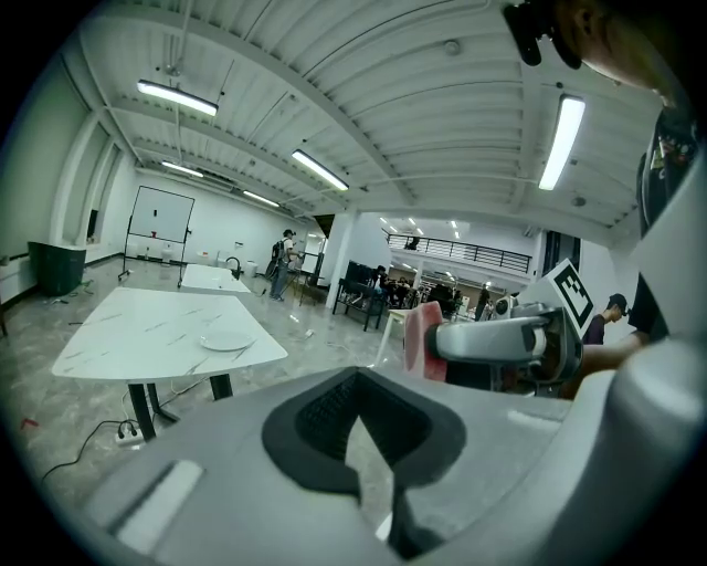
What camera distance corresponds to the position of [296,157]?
2.223 metres

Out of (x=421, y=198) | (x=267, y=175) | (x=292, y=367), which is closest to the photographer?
(x=292, y=367)

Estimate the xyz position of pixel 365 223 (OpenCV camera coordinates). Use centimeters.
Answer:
(30.5, -171.5, 464.0)

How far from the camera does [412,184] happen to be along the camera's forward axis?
9.184 ft

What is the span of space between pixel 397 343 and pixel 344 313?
1.630m

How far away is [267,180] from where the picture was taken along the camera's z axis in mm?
4010

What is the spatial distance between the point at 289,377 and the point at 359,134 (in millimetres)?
2985

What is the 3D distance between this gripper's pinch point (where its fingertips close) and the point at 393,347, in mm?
2912

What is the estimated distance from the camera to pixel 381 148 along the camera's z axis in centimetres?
208.7

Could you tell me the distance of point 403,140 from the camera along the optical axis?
1.812 m

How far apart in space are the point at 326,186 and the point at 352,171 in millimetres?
1100

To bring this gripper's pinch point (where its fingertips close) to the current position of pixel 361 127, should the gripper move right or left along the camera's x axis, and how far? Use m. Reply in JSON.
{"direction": "right", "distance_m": 0.089}

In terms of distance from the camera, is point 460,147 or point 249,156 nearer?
point 460,147

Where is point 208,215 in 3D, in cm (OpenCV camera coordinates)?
(-449.6, -210.3, 394.2)

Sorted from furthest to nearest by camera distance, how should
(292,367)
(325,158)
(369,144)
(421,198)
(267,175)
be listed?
(267,175), (421,198), (325,158), (369,144), (292,367)

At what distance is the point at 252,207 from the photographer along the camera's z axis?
4.706 meters

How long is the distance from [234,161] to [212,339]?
4792 millimetres

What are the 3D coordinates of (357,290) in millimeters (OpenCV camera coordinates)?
(62, 151, 3613)

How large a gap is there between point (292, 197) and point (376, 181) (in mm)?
3274

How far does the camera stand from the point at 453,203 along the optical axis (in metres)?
2.707

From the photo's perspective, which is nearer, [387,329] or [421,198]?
[387,329]

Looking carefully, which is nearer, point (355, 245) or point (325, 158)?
point (325, 158)

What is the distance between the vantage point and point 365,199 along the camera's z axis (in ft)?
13.071

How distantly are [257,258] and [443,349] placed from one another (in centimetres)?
619.7

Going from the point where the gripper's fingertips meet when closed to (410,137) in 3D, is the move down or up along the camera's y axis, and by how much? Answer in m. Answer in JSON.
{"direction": "up", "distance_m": 1.968}

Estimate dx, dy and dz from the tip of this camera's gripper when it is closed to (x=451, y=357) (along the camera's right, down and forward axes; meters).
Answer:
(0.057, -0.003, -0.012)

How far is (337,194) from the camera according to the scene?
160.31 inches
